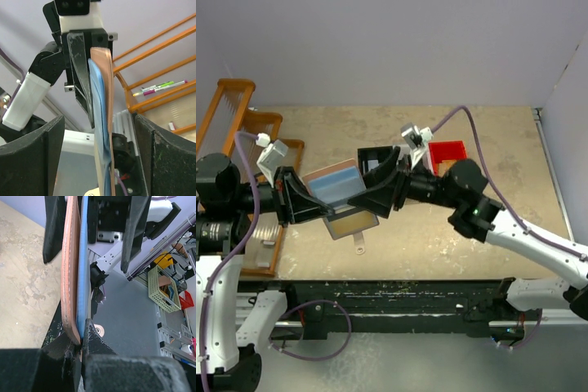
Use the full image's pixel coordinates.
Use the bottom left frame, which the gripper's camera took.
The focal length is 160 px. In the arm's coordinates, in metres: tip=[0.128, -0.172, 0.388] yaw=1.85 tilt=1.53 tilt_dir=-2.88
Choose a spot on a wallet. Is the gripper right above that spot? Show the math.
Wallet: at (70, 278)
Where the gripper would land: (12, 388)
Gap right in the picture ≈ -0.039 m, after correcting for the viewing angle (in raw pixels, the point is right of the landing spot)
Gap up in the picture ≈ -0.013 m, after correcting for the viewing angle (in raw pixels, the point is above the landing spot)
Picture right, in the arm's axes = (cos(yaw), sin(yaw)) = (cos(1.85), sin(1.85)) = (-0.276, 0.961)
Picture up, in the arm's axes = (-sin(yaw), cos(yaw)) = (-0.961, -0.276)
Move = gap right · picture right + gap up · picture up = -0.039 · (-0.276, 0.961) + (-0.013) · (-0.961, -0.276) = (0.023, -0.034) m
Target = tip + move = (0.128, -0.172) + (0.023, -0.034) = (0.151, -0.206) m
Length of the move = √(0.023² + (-0.034)²) = 0.041 m
Lined up (within 0.02 m)? 0.041 ≥ 0.02, so no
